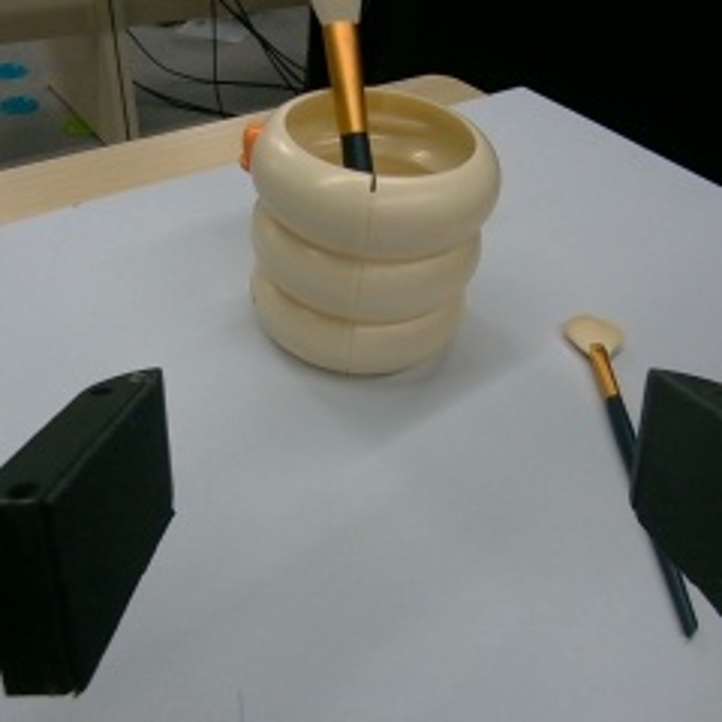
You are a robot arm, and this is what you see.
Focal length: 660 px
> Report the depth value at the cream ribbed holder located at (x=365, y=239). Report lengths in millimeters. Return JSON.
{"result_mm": 245}
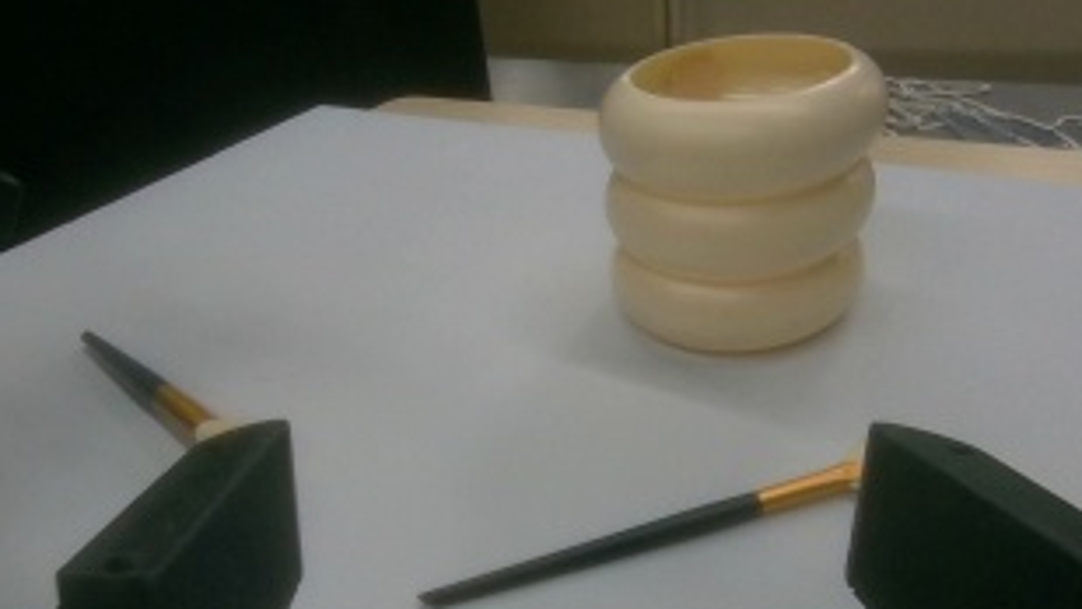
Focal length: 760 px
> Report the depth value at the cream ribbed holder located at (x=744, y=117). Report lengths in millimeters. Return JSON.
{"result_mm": 247}
